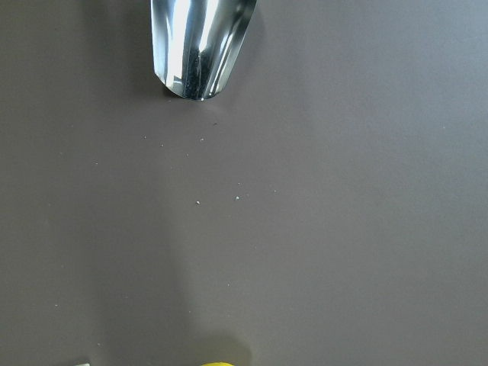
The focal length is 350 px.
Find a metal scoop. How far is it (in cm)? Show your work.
Pixel: (199, 34)
Edge pixels: (153, 50), (239, 50)
Span in the image = 239 - 153 = 86 px
Actual span ≈ 7.9 cm
Depth = focal length · actual span / span in the image = 350 · 7.9 / 86 = 32.2 cm
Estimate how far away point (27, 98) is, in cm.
34.8
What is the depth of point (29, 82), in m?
0.35
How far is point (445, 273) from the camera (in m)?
0.36
